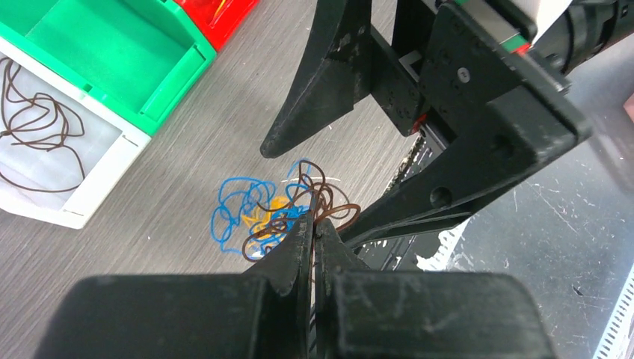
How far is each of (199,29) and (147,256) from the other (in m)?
0.262

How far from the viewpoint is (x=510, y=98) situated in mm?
91

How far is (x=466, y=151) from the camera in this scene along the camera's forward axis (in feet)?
0.352

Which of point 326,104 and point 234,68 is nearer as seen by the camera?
point 326,104

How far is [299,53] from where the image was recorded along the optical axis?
1.399 ft

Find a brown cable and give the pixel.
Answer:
[328, 206]

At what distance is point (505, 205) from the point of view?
19.83 inches

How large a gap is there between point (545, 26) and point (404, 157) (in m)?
0.371

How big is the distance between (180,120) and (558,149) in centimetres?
38.4

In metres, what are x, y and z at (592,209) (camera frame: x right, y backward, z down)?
(0.476, -0.552, 0.047)

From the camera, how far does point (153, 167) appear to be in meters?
0.378

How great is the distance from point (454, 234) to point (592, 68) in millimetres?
401

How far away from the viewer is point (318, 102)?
17.7cm

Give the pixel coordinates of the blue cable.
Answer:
(232, 206)

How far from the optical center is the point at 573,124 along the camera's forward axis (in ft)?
0.277

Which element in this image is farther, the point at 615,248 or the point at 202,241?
the point at 615,248

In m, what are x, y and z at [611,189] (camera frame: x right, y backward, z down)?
(0.521, -0.564, 0.014)

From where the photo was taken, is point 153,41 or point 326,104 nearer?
point 326,104

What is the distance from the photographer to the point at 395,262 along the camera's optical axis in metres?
0.456
